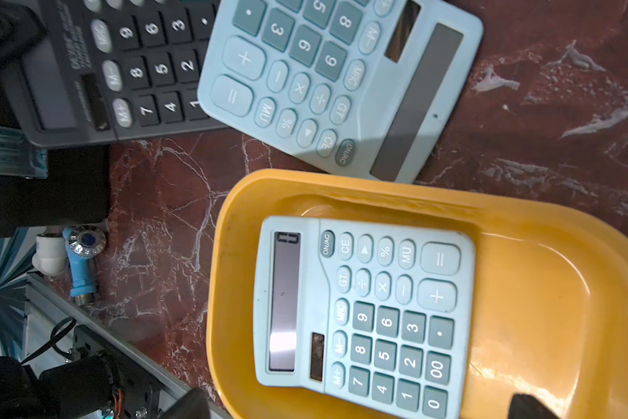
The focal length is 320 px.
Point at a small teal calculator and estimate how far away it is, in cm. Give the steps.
Location: (341, 55)
Edge pixels: (220, 2), (451, 110)
Size in pixels = √((451 − 220)² + (110 − 2)²) = 255 px
True size ≈ 15.0 cm
Depth = focal length × true size / size in pixels = 320 × 15.0 / 255 = 18.8 cm
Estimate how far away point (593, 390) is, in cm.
16.7
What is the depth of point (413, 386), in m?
0.200
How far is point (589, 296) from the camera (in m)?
0.172
